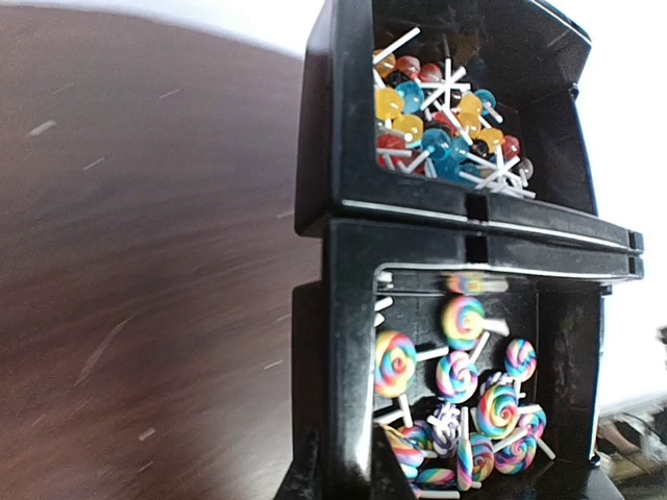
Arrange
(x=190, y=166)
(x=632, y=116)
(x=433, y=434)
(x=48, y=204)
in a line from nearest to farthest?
1. (x=433, y=434)
2. (x=48, y=204)
3. (x=190, y=166)
4. (x=632, y=116)

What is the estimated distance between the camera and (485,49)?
15.3 cm

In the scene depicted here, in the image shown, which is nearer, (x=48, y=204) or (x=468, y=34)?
(x=468, y=34)

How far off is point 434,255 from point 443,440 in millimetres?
112

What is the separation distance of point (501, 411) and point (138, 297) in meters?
0.242

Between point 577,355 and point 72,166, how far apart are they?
1.191ft

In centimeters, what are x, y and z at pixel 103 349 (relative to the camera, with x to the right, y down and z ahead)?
(-15.6, 5.8, 18.8)

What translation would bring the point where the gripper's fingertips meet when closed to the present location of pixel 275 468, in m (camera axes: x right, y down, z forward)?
(-0.055, 0.114, 0.152)

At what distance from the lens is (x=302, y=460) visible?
0.229ft

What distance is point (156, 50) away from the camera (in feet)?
1.031

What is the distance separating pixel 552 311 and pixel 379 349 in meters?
0.112

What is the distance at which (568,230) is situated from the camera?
8.9cm

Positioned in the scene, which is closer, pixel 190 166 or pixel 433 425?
pixel 433 425

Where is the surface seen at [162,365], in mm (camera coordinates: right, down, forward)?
(-126, 73, 216)

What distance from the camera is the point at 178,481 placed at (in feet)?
0.612

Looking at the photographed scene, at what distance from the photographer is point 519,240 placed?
3.24 inches

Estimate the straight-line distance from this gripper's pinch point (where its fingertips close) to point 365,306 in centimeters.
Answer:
5.1

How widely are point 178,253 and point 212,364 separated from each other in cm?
9.1

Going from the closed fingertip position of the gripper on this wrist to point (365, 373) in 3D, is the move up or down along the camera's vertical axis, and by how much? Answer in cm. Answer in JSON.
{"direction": "up", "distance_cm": 3.1}

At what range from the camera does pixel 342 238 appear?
67mm

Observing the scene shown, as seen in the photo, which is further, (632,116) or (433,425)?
(632,116)

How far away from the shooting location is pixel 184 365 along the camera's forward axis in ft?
0.753

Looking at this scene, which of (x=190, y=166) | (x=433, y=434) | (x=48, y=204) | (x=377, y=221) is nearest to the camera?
(x=377, y=221)

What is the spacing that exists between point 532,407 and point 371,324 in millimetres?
150

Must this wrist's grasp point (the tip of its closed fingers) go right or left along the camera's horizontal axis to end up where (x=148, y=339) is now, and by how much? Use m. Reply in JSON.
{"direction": "left", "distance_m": 0.136}

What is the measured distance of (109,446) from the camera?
0.540 ft

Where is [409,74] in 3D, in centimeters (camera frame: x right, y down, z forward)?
(3.3, -9.3, 15.6)
